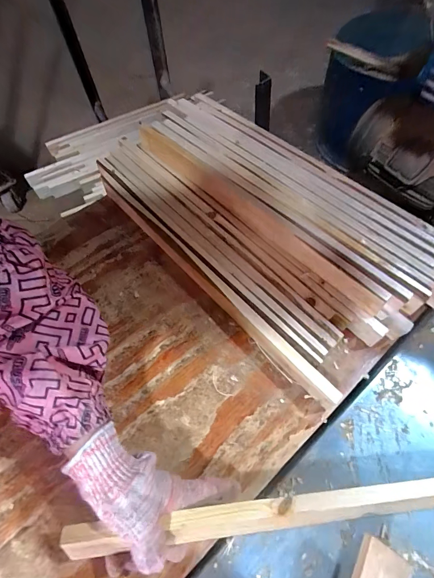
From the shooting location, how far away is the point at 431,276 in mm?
403

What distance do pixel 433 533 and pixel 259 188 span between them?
1.544ft

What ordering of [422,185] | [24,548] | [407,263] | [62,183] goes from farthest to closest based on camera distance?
[62,183]
[422,185]
[407,263]
[24,548]

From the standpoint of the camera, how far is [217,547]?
1.131 ft

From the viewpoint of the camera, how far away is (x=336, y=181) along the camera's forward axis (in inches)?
19.19

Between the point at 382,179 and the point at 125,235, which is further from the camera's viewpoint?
the point at 382,179

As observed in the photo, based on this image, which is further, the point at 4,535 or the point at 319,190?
the point at 319,190

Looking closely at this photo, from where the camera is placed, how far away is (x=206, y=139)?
536mm

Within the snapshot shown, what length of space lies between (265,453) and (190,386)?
0.390ft

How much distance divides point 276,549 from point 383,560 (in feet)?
0.366

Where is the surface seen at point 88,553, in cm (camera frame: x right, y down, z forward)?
(-11.9, 24.7, 30.2)

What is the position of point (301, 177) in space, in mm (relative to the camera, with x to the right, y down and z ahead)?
(129, -171, 494)

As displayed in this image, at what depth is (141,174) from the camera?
0.555 metres

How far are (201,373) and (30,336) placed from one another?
205mm

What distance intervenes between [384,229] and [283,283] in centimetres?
15.6

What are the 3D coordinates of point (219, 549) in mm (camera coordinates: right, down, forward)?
(3, 277, 343)

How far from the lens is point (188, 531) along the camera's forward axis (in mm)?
299

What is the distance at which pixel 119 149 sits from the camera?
59.8cm

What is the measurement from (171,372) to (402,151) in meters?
0.743

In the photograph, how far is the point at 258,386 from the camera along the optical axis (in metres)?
0.416

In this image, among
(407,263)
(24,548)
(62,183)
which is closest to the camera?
(24,548)

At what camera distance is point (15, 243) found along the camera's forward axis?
0.992 feet

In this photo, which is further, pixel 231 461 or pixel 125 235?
pixel 125 235
